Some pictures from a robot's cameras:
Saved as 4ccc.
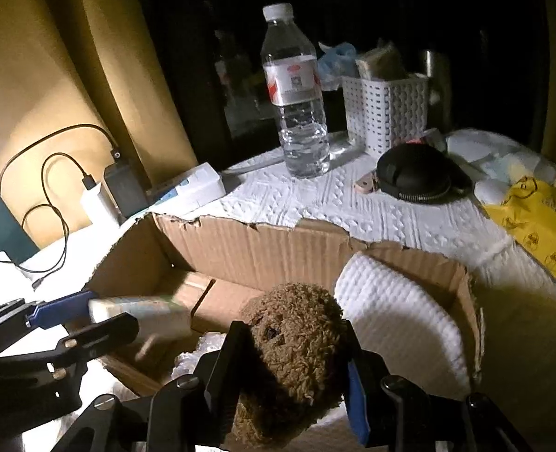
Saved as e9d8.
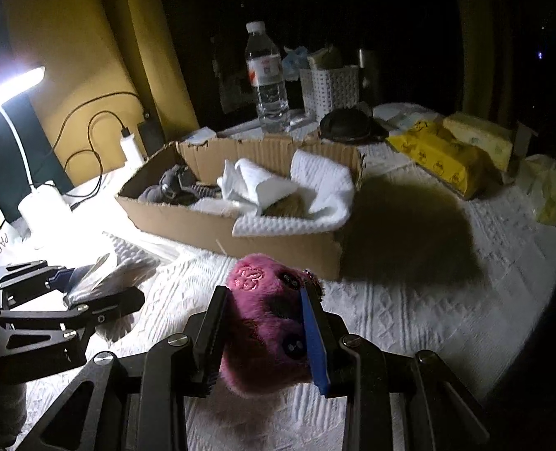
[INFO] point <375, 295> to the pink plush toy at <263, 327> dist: 134 millimeters
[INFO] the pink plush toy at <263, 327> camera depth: 99 millimeters
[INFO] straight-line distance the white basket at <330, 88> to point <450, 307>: 418 millimeters
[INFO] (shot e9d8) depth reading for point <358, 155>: 236 millimeters
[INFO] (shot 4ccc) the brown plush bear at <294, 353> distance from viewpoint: 92 millimeters
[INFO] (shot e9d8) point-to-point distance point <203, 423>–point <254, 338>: 109 millimeters
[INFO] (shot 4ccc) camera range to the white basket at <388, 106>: 325 millimeters
